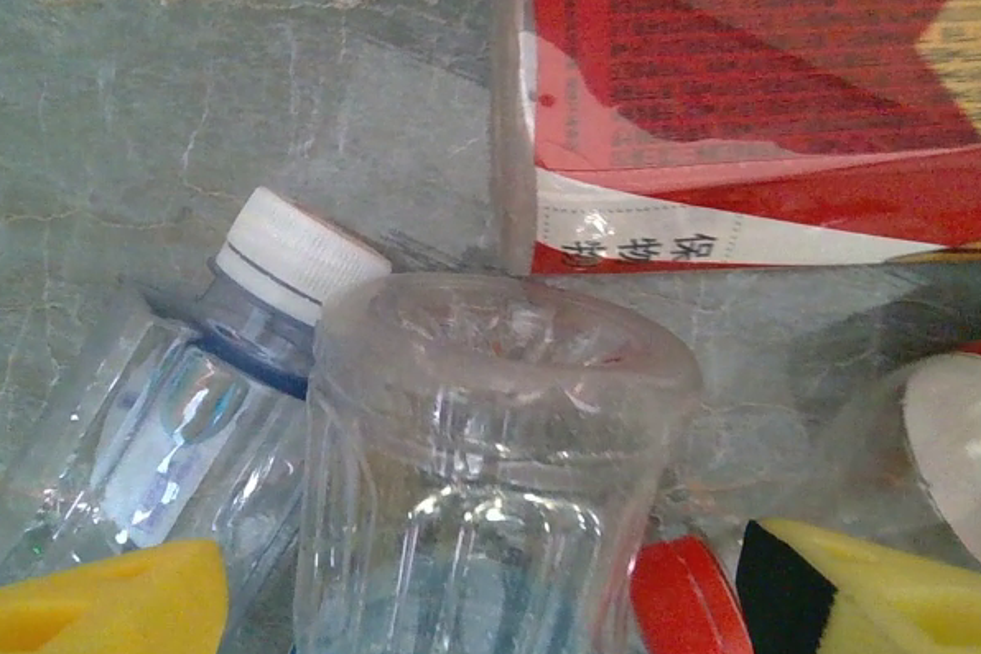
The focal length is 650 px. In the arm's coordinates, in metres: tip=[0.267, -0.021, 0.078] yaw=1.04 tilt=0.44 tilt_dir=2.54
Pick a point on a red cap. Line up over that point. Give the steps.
Red cap: pixel (692, 618)
Where the gripper would land: (473, 449)
Gap right in the image ~ 0.042 m
Gap up in the image ~ -0.026 m
Image right, in the arm's axes = (cos(yaw), sin(yaw)) = (cos(1.04), sin(1.04)) = (0.506, 0.862)
Image up, in the arm's axes = (-sin(yaw), cos(yaw)) = (-0.862, 0.506)
Move = gap right * image right + gap up * image up = 0.042 * (0.506, 0.862) + (-0.026) * (-0.862, 0.506) = (0.044, 0.023) m
Goal = tip + move = (0.267, -0.021) + (0.044, 0.023) = (0.311, 0.002) m
Length of the move = sqrt(0.044**2 + 0.023**2) = 0.050 m
Lined up already (within 0.02 m)? 0.050 >= 0.02, so no
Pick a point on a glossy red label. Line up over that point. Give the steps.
Glossy red label: pixel (743, 66)
Where the gripper would land: (473, 449)
Gap right in the image ~ 0.040 m
Gap up in the image ~ 0.071 m
Image right, in the arm's axes = (cos(yaw), sin(yaw)) = (cos(1.04), sin(1.04)) = (0.506, 0.862)
Image up, in the arm's axes = (-sin(yaw), cos(yaw)) = (-0.862, 0.506)
Move = gap right * image right + gap up * image up = 0.040 * (0.506, 0.862) + 0.071 * (-0.862, 0.506) = (-0.041, 0.070) m
Goal = tip + move = (0.267, -0.021) + (-0.041, 0.070) = (0.226, 0.049) m
Length of the move = sqrt((-0.041)**2 + 0.070**2) = 0.081 m
Lined up already (within 0.02 m)? 0.081 >= 0.02, so no
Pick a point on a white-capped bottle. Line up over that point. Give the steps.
White-capped bottle: pixel (201, 396)
Where the gripper would land: (473, 449)
Gap right in the image ~ -0.049 m
Gap up in the image ~ 0.021 m
Image right, in the arm's axes = (cos(yaw), sin(yaw)) = (cos(1.04), sin(1.04)) = (0.506, 0.862)
Image up, in the arm's axes = (-sin(yaw), cos(yaw)) = (-0.862, 0.506)
Move = gap right * image right + gap up * image up = -0.049 * (0.506, 0.862) + 0.021 * (-0.862, 0.506) = (-0.043, -0.032) m
Goal = tip + move = (0.267, -0.021) + (-0.043, -0.032) = (0.224, -0.053) m
Length of the move = sqrt((-0.043)**2 + (-0.032)**2) = 0.054 m
Lined up already (within 0.02 m)? 0.054 >= 0.02, so no
